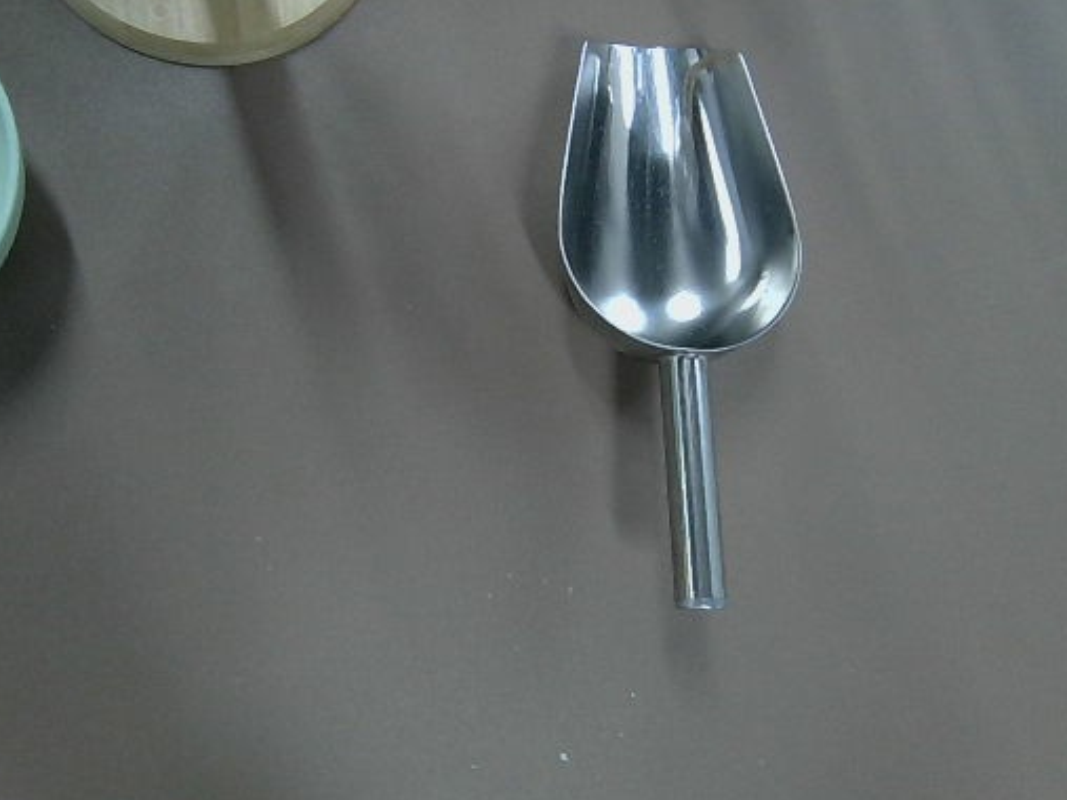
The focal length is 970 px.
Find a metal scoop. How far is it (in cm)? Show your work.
Pixel: (678, 236)
Edge pixels: (680, 49), (680, 605)
Size in pixels = 605 − 49 = 556 px
True size ≈ 23.0 cm
Depth = focal length × true size / size in pixels = 970 × 23.0 / 556 = 40.1 cm
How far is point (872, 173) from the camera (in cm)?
43.3
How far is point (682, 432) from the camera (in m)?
0.36
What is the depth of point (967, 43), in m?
0.45
